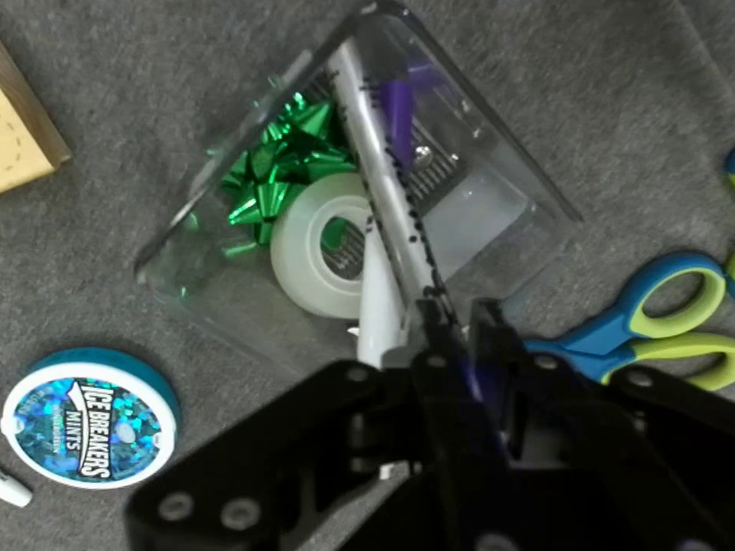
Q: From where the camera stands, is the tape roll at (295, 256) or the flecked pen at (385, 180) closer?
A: flecked pen
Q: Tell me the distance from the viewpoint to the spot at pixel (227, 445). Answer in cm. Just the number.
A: 9.6
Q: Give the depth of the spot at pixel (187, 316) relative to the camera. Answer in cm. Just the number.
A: 26.3
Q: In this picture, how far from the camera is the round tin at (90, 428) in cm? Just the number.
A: 26.5
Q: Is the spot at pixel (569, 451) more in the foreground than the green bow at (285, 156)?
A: Yes
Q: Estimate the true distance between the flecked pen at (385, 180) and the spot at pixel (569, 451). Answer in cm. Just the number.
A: 10.6
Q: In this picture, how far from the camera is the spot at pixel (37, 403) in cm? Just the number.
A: 25.3
